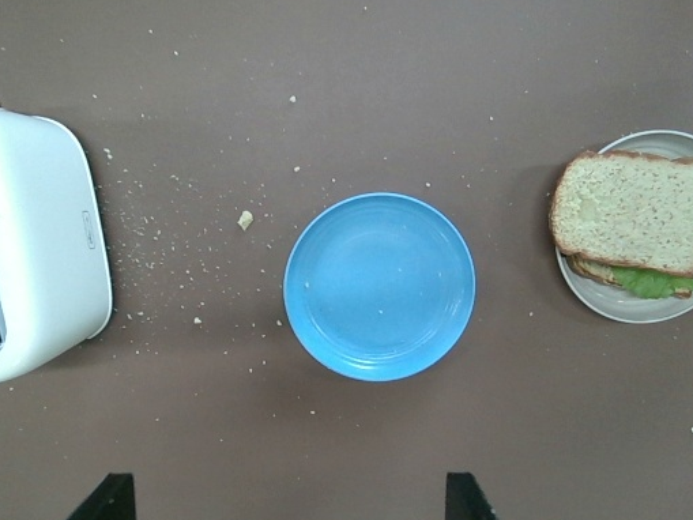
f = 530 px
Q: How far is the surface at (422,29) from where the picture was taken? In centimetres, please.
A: The depth is 53.5 cm.
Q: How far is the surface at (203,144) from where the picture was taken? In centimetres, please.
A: The depth is 53.9 cm.
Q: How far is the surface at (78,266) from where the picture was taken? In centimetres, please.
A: The depth is 47.2 cm.
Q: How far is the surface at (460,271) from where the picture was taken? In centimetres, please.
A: The depth is 55.4 cm.
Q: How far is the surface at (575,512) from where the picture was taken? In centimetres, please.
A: The depth is 61.5 cm.
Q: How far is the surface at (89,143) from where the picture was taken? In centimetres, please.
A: The depth is 53.3 cm.
